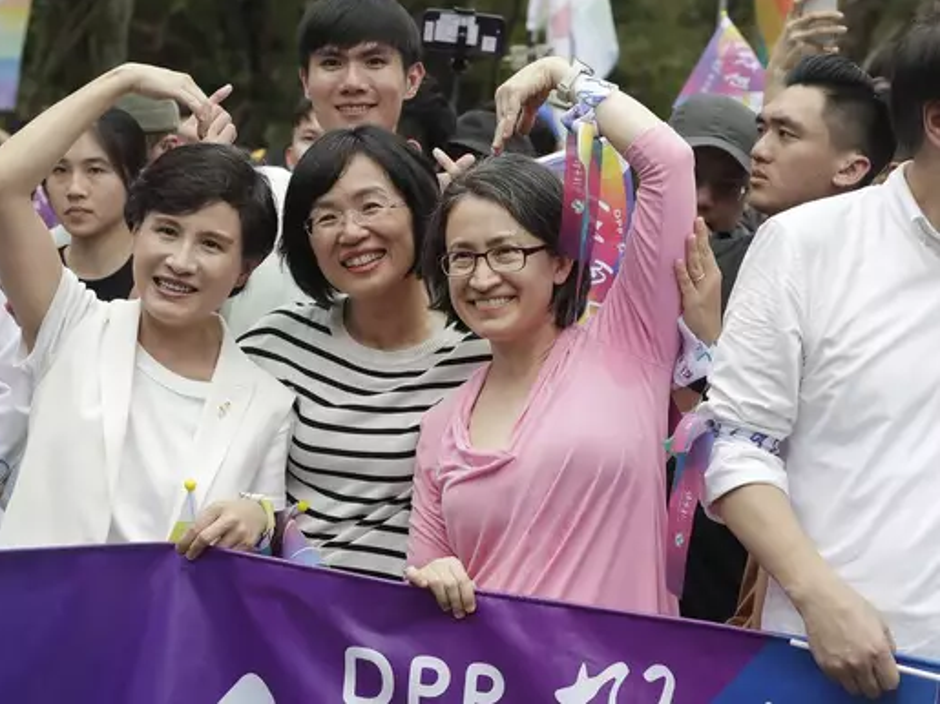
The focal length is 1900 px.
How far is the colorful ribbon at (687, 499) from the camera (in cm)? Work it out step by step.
Endpoints: (701, 410), (668, 590)
Actual size ≈ 39.5 cm
Size in pixels = sqrt((701 - 668)^2 + (590 - 410)^2) = 183 px
Distance = focal length * actual size / size in pixels = 1900 * 39.5 / 183 = 410.1 cm
